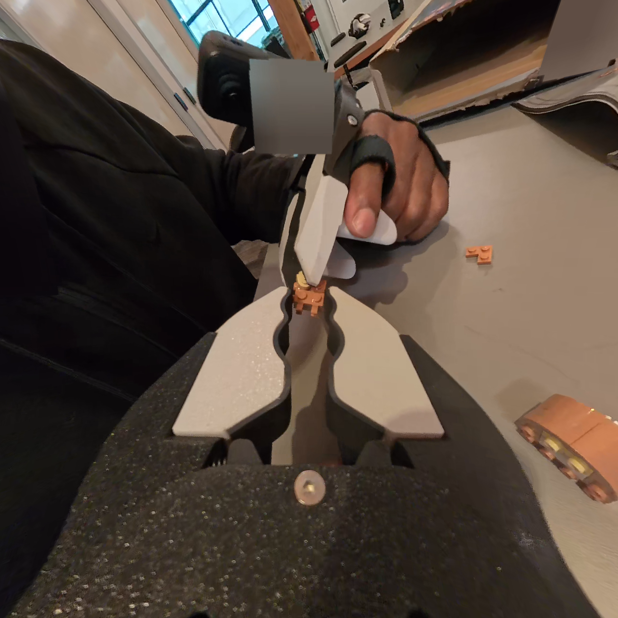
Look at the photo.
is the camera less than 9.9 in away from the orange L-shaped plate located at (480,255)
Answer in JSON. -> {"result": true}
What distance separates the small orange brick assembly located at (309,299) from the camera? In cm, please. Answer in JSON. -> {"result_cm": 13.6}
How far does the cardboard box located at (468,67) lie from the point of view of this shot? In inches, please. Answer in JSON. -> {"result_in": 14.6}
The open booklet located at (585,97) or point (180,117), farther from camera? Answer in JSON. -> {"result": "point (180,117)"}
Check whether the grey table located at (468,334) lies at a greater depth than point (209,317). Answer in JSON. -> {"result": false}
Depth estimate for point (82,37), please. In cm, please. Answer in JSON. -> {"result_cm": 203.5}
